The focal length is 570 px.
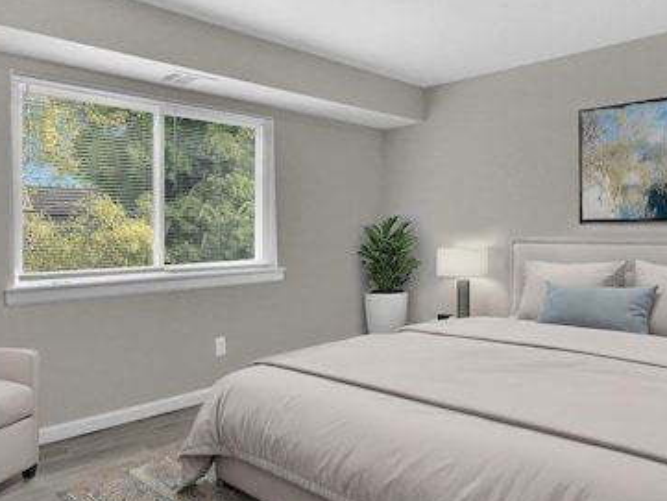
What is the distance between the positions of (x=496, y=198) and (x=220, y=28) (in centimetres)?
255

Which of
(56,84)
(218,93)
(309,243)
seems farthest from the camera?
(309,243)

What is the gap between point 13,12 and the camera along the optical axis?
2.85m

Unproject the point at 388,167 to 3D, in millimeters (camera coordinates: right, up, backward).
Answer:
(547, 812, -5558)

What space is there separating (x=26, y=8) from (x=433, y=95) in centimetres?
335

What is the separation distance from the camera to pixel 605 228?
413 cm

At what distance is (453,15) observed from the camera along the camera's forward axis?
353 cm

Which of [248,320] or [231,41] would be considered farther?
[248,320]

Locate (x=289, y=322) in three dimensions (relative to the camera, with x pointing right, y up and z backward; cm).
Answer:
(-36, -59, -479)

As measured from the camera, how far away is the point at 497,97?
4.72 meters

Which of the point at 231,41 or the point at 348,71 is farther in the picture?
the point at 348,71

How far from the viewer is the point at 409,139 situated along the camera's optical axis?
5384 millimetres

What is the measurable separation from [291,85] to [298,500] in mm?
2829

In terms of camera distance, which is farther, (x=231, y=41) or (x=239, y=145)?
(x=239, y=145)

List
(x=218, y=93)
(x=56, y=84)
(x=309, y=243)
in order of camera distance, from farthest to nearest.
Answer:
(x=309, y=243), (x=218, y=93), (x=56, y=84)

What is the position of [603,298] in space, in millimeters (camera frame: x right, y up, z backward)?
(1618, -286, -3375)

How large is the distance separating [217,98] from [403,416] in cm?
302

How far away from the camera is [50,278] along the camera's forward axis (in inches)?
139

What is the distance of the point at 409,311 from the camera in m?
5.49

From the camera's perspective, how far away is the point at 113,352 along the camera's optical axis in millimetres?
3734

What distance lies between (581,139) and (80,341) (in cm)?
372

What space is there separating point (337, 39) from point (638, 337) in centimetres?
270

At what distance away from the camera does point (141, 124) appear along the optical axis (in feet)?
12.9
